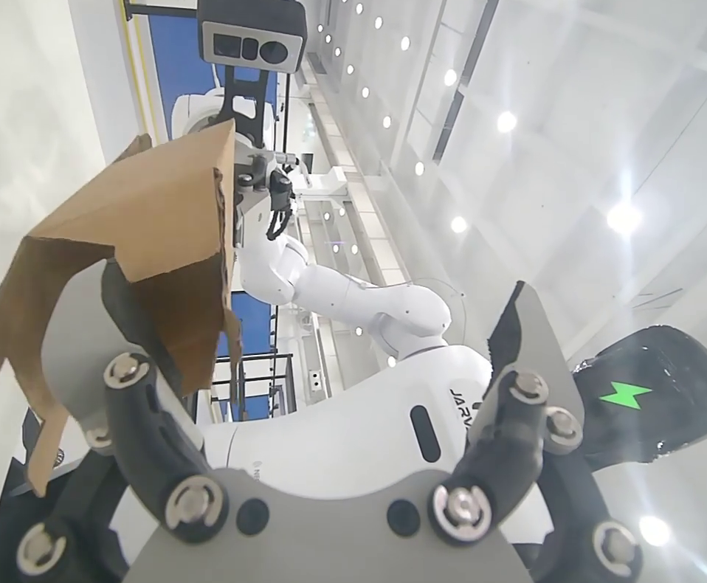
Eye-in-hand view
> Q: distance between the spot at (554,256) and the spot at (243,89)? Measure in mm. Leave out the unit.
5001
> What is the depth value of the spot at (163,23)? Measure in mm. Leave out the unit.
2248
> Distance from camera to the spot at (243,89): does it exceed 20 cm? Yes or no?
yes
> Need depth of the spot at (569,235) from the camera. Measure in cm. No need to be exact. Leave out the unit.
432
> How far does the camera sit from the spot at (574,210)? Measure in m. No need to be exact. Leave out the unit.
4.20
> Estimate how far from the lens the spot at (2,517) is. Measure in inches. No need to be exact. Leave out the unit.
23
